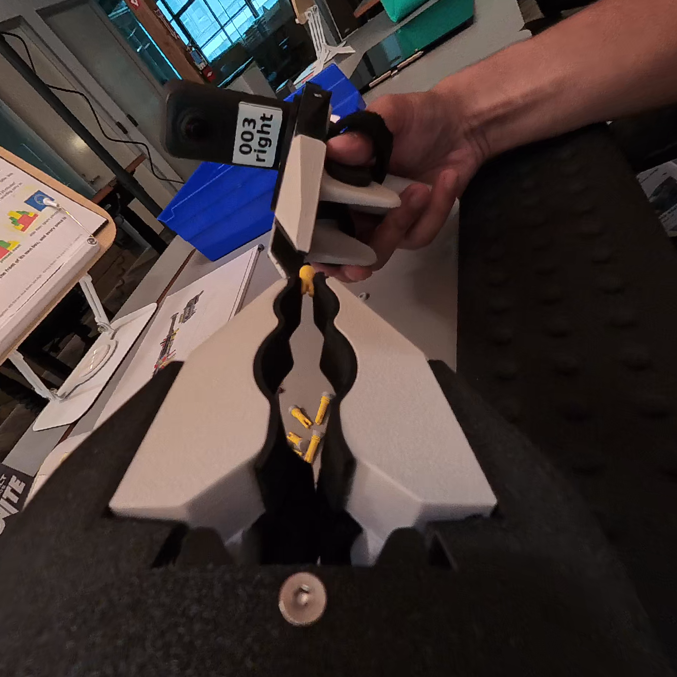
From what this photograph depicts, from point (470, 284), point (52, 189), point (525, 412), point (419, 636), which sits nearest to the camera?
point (419, 636)

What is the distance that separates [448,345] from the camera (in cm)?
24.6

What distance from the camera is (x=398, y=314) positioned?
0.288m

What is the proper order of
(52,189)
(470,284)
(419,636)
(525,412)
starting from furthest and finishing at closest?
1. (52,189)
2. (470,284)
3. (525,412)
4. (419,636)

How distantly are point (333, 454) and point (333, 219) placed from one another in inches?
6.91

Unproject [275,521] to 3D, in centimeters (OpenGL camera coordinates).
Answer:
(-3.3, -9.3, -20.0)

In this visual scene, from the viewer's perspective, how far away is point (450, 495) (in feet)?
0.225

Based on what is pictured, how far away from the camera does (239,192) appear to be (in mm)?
505

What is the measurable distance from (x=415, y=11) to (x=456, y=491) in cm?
138.3

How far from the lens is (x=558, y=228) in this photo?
0.755 feet

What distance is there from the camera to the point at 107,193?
75.53 inches

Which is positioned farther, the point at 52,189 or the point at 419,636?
the point at 52,189

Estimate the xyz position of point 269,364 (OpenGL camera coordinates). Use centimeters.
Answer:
(-1.8, -0.7, -9.9)

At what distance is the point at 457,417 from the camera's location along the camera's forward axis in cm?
8.4

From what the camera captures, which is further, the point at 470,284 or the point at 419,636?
the point at 470,284

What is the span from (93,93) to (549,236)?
5.784m

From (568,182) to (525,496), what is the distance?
0.246 m

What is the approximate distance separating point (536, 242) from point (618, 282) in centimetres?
5.4

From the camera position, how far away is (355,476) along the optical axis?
0.234 ft

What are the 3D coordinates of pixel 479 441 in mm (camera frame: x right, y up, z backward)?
(27, -20, -79)

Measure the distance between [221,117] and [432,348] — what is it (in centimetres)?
20.0

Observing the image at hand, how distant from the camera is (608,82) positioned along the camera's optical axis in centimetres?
25.1
